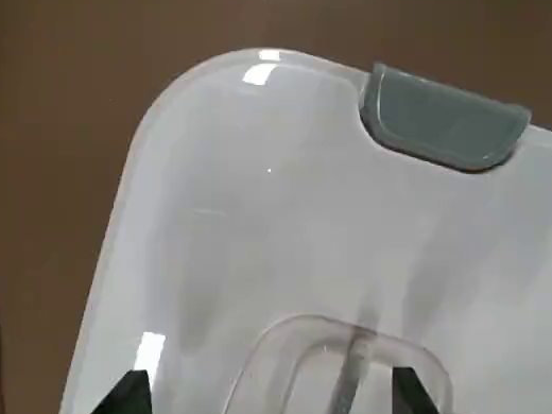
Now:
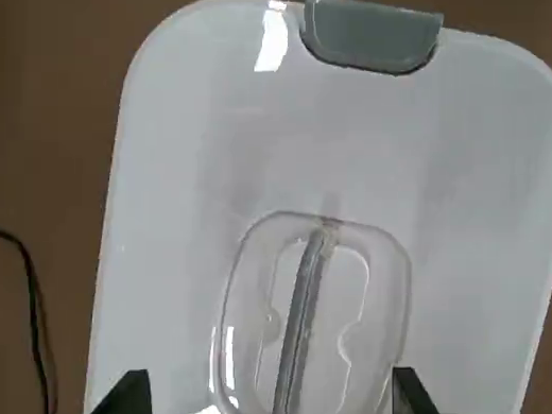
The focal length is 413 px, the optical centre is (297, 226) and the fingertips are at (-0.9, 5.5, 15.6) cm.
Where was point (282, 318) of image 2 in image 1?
out of view
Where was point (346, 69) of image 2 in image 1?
[408, 158]
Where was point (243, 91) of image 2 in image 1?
[278, 167]
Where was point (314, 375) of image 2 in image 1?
out of view
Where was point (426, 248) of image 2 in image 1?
[473, 375]
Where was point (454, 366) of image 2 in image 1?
out of view
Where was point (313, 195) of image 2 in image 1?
[349, 300]
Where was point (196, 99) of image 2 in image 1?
[220, 168]
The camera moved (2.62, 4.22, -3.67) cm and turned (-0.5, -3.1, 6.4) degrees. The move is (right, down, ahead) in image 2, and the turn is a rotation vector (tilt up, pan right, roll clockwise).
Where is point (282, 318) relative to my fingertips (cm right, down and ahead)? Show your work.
In image 1: out of view, so can't triangulate
Depth: about 22.0 cm
Right of the camera = (x - centre x) * depth / focal length = (282 - 297) * 22.0 / 413 = -0.8 cm
Down from the camera = (y - centre y) * depth / focal length = (318 - 226) * 22.0 / 413 = 4.9 cm
From the fingertips = (right, down, depth) - fingertips = (-0.8, 4.9, 22.0) - (-0.9, 5.5, 15.6) = (0.1, -0.6, 6.4) cm
Between the fingers? no
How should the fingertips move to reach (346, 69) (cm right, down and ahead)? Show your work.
In image 1: (408, 158)
Lens distortion: small
With the camera's turn undone = (408, 158) rotated by (0.5, 3.1, -6.4) degrees = (424, 140)
Shift in x = 424 - 346 = 78 px
Pixels from centre = 424 - 297 = 127 px
Depth = (focal length * move right - pixels from centre * move ahead) / shift = (413 * 2.62 - 127 * (-3.67)) / 78 = (1082.06 - (-466.09)) / 78 = 1548.15 / 78 = 19.8 cm
Right of the camera = (x - centre x) * depth / focal length = (346 - 297) * 19.8 / 413 = 2.3 cm
Down from the camera = (y - centre y) * depth / focal length = (69 - 226) * 19.8 / 413 = -7.5 cm
From the fingertips = (right, down, depth) - fingertips = (2.3, -7.5, 19.8) - (-0.9, 5.5, 15.6) = (3.2, -13.0, 4.2) cm
Between the fingers? no
